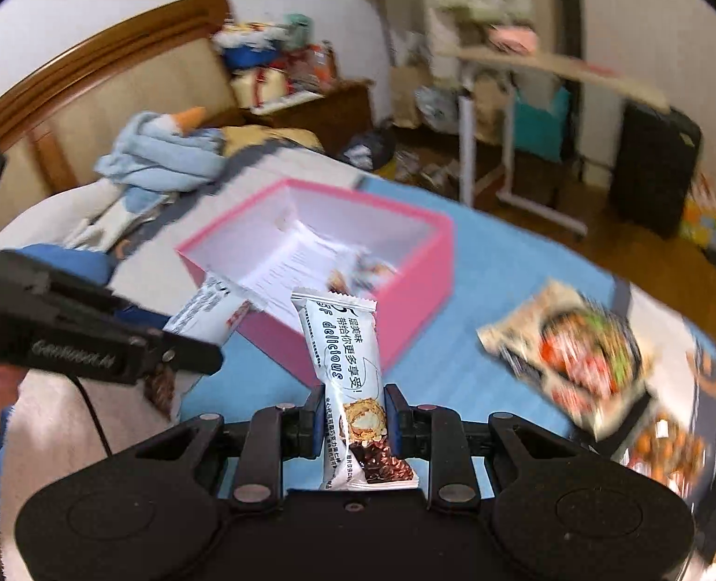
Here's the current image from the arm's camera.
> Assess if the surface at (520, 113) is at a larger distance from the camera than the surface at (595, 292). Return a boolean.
true
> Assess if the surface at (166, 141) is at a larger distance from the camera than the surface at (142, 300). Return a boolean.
true
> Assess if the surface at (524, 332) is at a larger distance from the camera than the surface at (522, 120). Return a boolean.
false
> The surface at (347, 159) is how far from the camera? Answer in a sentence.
That's 113.1 centimeters.
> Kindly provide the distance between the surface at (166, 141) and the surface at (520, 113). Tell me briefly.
120.3 centimeters or so.
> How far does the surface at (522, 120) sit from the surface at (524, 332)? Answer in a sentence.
It comes to 115.2 centimeters.
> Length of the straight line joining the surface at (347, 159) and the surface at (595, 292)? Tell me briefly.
roughly 93.6 centimeters
